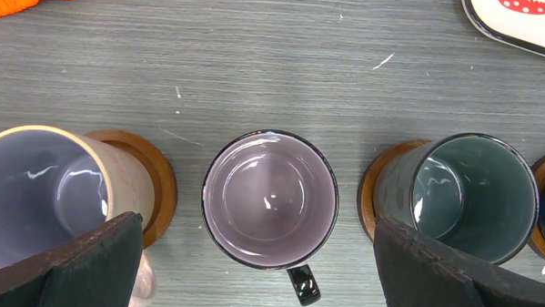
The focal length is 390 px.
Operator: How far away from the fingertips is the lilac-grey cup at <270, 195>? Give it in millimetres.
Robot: 193 mm
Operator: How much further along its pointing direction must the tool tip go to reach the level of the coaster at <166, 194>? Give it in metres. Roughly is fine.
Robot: 0.12 m
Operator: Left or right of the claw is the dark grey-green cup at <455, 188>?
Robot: Right
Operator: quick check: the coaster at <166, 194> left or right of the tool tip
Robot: Left
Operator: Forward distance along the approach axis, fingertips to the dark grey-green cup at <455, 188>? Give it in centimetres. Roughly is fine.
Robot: 13 cm
